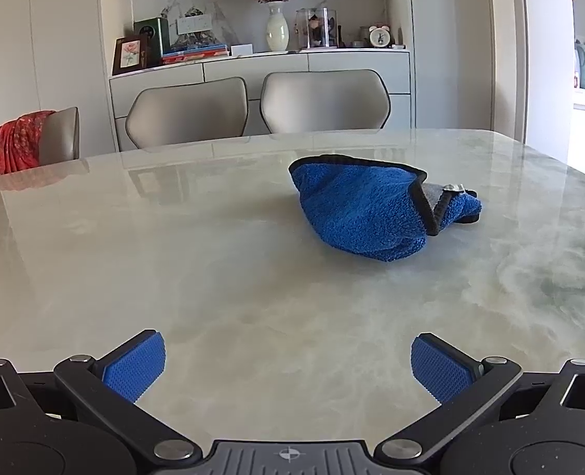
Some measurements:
how about the point at <323, 35>, is it farther than 2.8 metres from the camera -> no
how about the point at <483, 79>, is it farther than 2 metres from the camera -> no
how about the point at <410, 338>, is it farther than 0.3 metres from the camera -> no
